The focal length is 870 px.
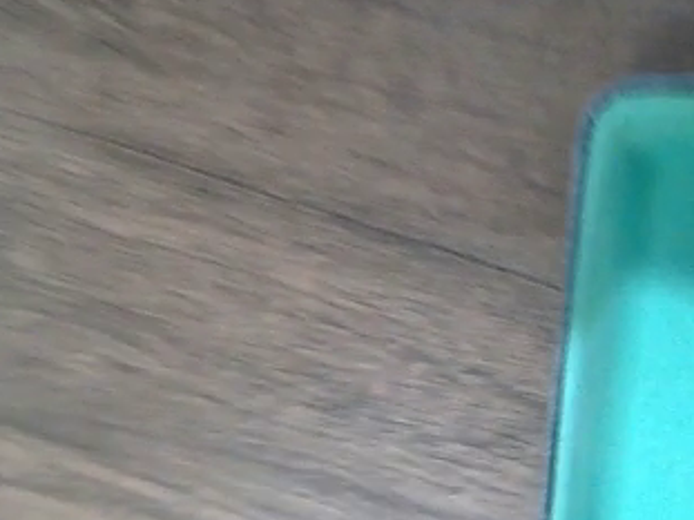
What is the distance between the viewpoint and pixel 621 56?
0.149 metres

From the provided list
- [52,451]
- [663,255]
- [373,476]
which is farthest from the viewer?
[52,451]

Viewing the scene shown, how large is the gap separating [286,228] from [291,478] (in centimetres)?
4.9

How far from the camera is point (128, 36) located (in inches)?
7.15

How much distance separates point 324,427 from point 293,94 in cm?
6.4

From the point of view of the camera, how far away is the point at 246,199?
0.568 ft

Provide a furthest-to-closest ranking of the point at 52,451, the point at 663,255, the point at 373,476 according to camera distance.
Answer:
the point at 52,451
the point at 373,476
the point at 663,255

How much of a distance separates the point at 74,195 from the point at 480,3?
92 millimetres

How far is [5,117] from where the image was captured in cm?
19.3

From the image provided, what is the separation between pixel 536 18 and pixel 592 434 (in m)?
0.073

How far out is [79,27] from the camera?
186mm

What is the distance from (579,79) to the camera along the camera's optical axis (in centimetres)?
15.1

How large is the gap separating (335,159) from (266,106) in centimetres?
1.8

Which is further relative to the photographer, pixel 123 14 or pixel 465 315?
pixel 123 14

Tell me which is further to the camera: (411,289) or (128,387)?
(128,387)

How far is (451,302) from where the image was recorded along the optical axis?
159mm

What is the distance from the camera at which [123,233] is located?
0.183m

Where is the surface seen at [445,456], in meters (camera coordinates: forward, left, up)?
(0.160, -0.018, -0.037)

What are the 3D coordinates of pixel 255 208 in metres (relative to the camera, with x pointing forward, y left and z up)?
(0.173, 0.018, 0.010)

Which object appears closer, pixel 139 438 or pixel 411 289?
pixel 411 289

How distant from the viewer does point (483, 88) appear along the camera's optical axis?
157mm

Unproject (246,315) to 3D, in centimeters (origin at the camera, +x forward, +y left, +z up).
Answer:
(17.4, 2.0, -1.1)
